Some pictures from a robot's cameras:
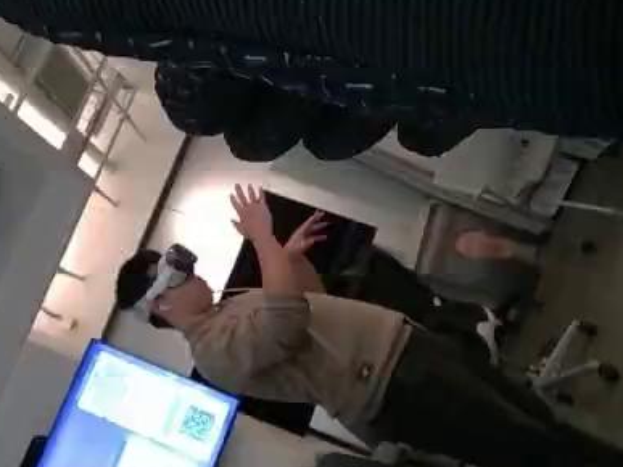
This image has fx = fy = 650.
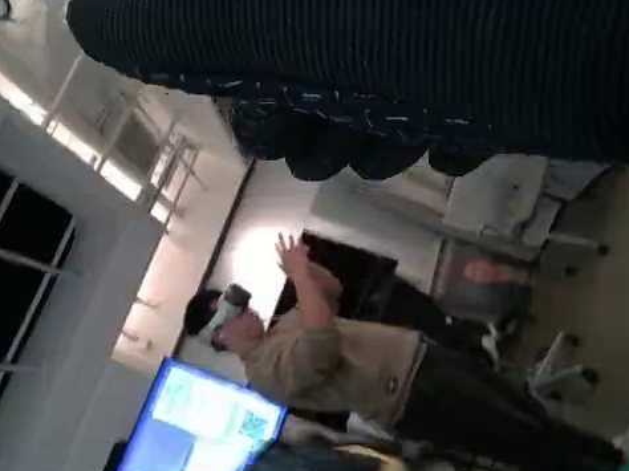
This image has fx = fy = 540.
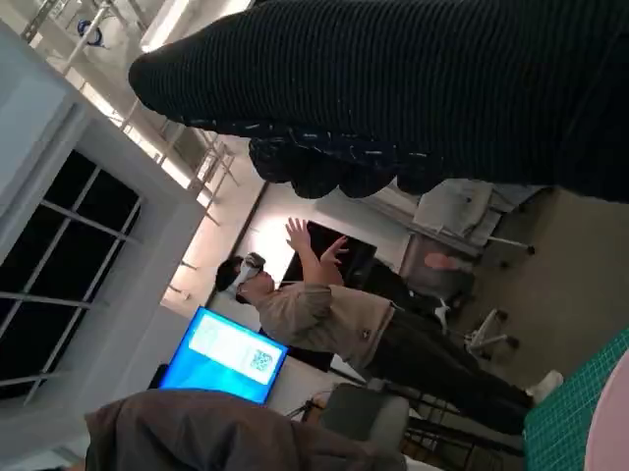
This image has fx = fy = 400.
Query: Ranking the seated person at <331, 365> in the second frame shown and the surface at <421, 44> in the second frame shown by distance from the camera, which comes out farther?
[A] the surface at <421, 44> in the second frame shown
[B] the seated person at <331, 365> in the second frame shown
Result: [B]
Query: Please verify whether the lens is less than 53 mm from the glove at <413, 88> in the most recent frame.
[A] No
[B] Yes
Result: [A]
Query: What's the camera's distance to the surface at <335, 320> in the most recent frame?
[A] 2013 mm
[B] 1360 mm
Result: [B]
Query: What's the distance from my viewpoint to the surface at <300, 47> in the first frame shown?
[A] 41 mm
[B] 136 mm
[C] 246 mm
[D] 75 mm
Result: [D]
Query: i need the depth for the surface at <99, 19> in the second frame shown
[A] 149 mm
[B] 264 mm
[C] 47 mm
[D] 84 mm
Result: [D]
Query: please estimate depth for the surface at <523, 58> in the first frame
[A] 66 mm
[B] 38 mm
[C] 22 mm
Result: [A]
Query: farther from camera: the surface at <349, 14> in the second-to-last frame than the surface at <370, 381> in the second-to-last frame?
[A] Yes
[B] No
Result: [B]
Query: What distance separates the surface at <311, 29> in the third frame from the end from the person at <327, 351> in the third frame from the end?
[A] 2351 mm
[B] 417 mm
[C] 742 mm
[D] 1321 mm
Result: [D]
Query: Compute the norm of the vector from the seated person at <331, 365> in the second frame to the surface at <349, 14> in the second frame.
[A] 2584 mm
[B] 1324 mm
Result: [B]
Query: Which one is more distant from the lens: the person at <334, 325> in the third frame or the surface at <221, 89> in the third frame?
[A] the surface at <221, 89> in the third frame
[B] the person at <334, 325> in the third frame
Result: [B]
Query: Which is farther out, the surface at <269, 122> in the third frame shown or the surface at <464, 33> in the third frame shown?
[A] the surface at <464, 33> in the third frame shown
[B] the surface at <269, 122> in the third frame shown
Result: [B]
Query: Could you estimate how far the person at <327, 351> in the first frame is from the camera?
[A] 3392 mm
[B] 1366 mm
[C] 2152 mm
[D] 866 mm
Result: [B]
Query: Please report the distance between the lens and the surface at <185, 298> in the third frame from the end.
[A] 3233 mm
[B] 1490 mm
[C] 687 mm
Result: [B]
